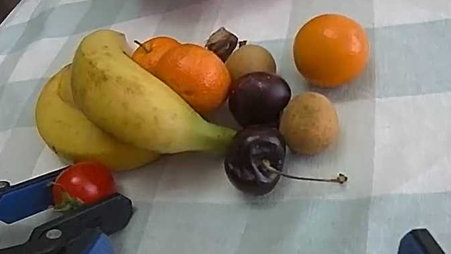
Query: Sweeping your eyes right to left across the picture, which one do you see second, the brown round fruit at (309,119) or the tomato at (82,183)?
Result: The tomato.
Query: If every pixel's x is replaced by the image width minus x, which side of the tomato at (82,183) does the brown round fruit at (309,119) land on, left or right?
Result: Left.
